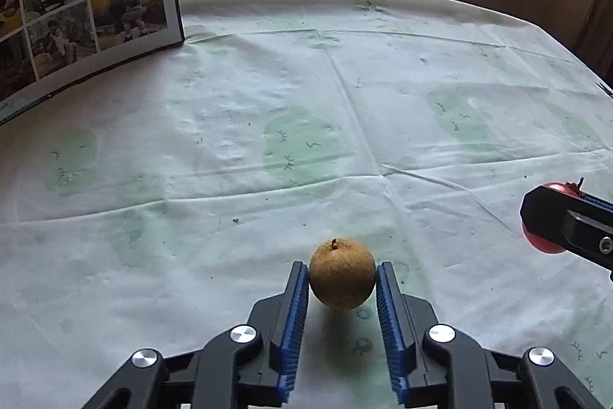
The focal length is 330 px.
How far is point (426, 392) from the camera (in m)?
0.064
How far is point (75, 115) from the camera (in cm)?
18.6
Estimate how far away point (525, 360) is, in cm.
6.3
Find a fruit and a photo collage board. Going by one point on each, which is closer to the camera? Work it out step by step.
Fruit: at (341, 265), depth ≈ 11.8 cm
Photo collage board: at (86, 2), depth ≈ 18.3 cm
Depths: 11.8 < 18.3
Closer to the camera: fruit
